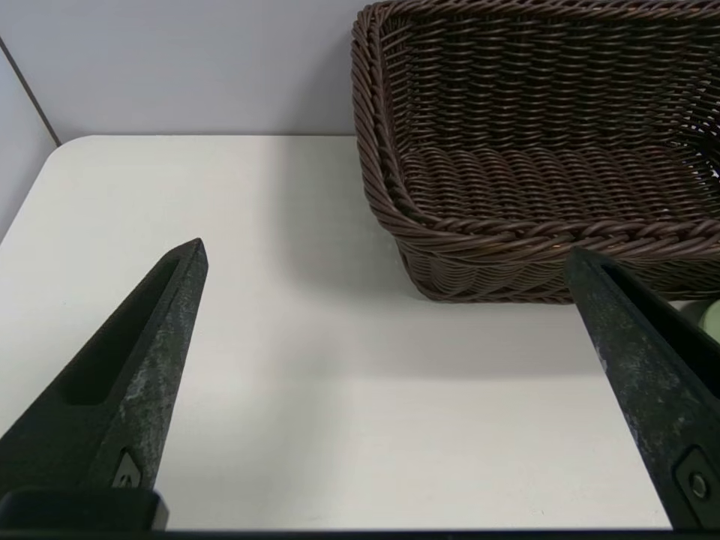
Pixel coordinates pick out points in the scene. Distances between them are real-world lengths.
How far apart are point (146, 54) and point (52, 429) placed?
0.34 m

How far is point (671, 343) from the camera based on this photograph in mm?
92

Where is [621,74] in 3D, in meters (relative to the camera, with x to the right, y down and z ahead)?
(0.178, -0.133, 0.333)

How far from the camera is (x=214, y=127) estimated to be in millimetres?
382

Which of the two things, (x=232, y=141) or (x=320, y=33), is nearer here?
(x=320, y=33)

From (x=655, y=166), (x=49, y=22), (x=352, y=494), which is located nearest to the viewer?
(x=352, y=494)

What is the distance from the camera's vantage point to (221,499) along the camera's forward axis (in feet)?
0.73

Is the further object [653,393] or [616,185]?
[616,185]

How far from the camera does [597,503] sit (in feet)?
0.75

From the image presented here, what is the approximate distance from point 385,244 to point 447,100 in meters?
0.12

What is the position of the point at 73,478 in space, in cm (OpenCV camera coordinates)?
(-3.7, 2.7, 6.0)

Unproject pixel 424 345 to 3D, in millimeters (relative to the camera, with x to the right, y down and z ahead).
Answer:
(37, 43, 277)

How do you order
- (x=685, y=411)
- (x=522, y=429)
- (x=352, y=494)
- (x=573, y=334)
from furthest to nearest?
1. (x=573, y=334)
2. (x=522, y=429)
3. (x=352, y=494)
4. (x=685, y=411)

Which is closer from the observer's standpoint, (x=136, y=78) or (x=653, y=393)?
(x=653, y=393)

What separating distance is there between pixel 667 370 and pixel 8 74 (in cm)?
41.8

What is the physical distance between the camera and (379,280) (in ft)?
1.00

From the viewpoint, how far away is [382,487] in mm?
229

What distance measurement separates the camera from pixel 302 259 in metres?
0.31

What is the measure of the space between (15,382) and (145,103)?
0.22 m

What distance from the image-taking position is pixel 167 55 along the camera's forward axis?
33.4 centimetres

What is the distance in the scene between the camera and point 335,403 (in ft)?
0.83

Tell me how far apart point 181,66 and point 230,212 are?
11.2 cm
